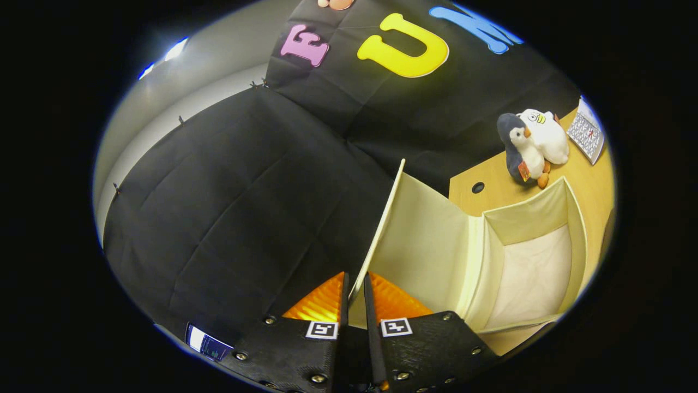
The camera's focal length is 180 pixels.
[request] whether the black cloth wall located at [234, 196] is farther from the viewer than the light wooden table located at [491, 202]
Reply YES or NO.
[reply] YES.
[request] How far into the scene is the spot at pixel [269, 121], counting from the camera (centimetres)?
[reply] Approx. 67.0 cm.
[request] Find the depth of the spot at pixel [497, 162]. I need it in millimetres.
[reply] Approx. 508 mm.
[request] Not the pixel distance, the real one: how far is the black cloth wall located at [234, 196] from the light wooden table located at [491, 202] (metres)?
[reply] Approx. 0.868 m.
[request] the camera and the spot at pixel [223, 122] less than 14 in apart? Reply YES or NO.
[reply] NO.
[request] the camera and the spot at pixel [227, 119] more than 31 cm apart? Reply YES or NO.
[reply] YES.
